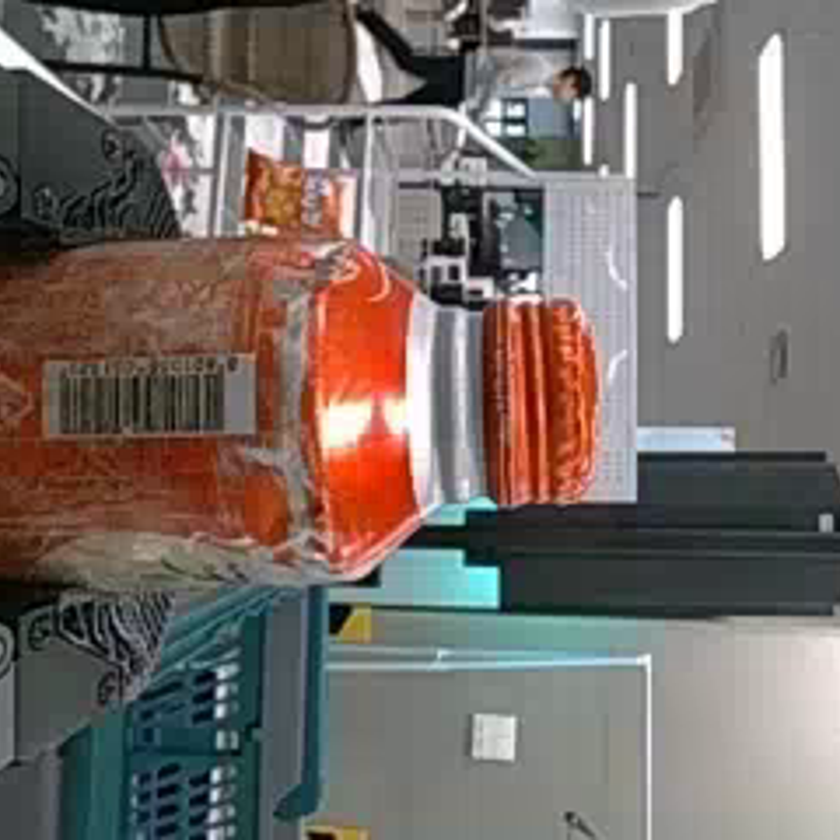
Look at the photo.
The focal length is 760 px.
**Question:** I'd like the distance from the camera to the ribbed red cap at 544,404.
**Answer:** about 13.7 cm

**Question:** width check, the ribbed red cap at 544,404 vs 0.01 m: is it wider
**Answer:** yes

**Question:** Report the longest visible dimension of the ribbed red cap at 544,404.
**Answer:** about 3.8 cm

